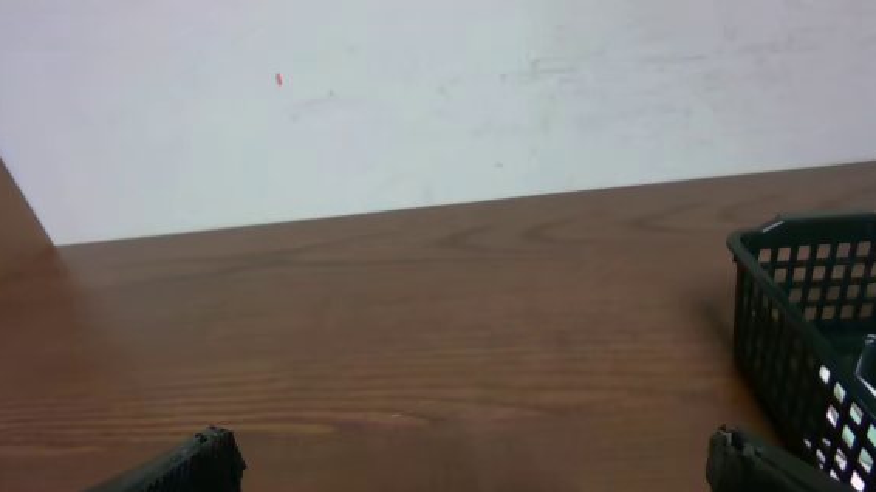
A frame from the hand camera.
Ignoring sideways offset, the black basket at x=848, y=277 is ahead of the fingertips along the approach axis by 22.0 centimetres.
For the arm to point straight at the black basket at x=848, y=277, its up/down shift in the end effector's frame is 6.9 centimetres down.
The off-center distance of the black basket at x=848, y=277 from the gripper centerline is 24.6 centimetres to the right.
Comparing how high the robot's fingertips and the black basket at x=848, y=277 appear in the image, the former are lower.
